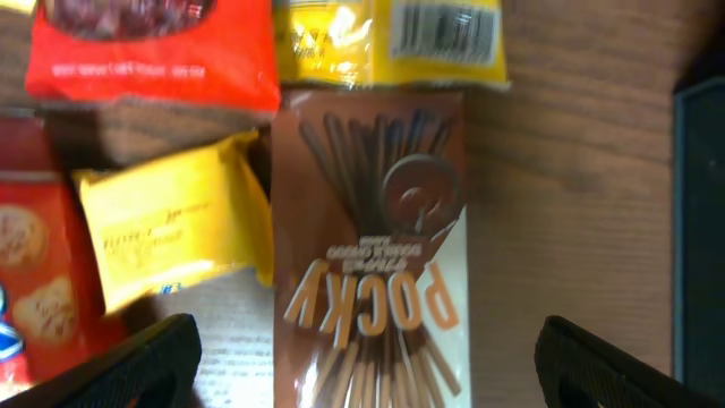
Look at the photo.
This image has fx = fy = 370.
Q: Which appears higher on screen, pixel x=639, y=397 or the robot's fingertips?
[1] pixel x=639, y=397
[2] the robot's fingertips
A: 2
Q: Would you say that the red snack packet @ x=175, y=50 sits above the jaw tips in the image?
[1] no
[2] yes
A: 2
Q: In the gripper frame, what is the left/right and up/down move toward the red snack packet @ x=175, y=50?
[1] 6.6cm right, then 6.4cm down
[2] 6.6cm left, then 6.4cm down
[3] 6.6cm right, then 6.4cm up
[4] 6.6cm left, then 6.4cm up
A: 4
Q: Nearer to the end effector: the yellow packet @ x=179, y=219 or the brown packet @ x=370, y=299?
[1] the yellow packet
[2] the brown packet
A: 2
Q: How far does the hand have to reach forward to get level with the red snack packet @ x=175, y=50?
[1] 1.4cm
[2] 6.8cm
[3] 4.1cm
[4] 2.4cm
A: 2
